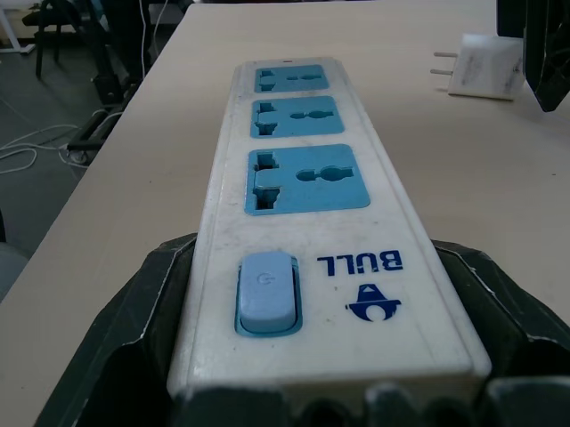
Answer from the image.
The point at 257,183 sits 9.4cm from the camera.
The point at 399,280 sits 6.8cm from the camera.
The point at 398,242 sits 7.6cm from the camera.
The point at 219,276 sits 7.1cm from the camera.
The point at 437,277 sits 6.9cm from the camera.
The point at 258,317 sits 6.2cm from the camera.
